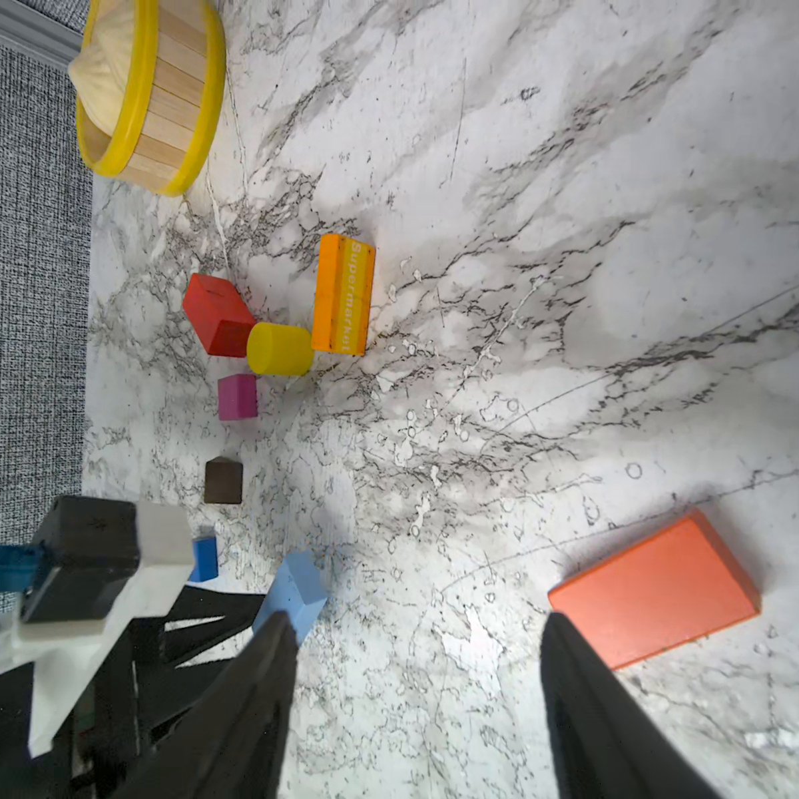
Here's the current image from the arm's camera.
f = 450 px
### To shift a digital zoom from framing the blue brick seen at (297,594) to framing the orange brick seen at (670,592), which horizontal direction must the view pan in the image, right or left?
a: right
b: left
a: right

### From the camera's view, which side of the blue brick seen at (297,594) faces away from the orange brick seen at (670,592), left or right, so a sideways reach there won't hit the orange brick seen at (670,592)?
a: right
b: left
b: left

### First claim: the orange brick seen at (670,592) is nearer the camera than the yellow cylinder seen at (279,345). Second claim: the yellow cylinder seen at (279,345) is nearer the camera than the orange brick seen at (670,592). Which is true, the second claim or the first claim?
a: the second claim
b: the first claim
b: the first claim

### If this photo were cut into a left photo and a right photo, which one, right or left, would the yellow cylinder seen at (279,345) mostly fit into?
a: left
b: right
a: left

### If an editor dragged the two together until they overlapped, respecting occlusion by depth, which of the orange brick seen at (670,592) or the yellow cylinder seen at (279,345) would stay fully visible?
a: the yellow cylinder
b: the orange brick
b: the orange brick

